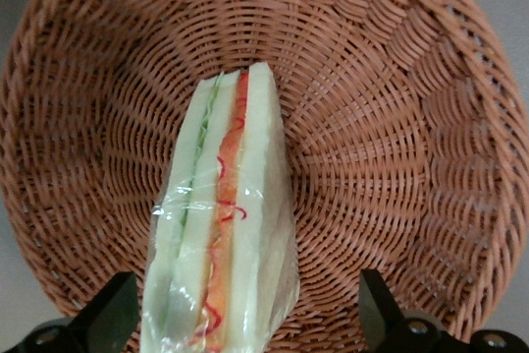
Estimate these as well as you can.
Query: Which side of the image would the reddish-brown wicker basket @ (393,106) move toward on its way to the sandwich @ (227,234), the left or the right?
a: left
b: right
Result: a
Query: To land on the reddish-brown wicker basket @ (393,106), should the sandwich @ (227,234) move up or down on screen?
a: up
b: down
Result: a
